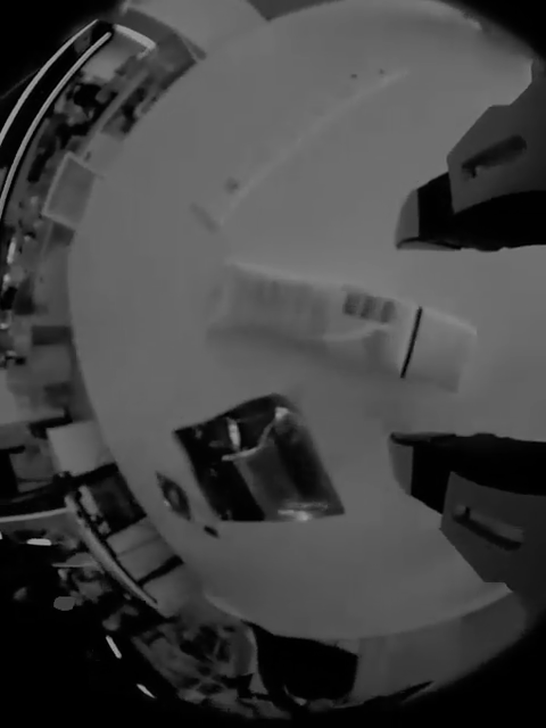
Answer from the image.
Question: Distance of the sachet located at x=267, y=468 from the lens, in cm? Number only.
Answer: 18.4

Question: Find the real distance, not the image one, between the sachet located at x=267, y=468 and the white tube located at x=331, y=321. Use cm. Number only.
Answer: 13.2

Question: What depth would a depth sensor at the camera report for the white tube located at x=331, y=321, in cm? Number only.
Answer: 13.3

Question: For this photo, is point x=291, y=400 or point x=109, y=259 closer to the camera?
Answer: point x=291, y=400

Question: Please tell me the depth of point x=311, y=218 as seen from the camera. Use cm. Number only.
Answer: 16.0

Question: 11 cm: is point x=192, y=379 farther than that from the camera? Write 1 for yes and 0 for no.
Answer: 1

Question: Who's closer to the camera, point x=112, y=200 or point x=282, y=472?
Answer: point x=282, y=472

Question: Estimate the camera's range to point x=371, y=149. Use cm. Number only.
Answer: 13.4

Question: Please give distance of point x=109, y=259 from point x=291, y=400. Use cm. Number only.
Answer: 38.4

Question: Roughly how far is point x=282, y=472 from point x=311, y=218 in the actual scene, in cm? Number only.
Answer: 19.8

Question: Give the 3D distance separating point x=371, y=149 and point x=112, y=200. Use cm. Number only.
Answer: 49.3

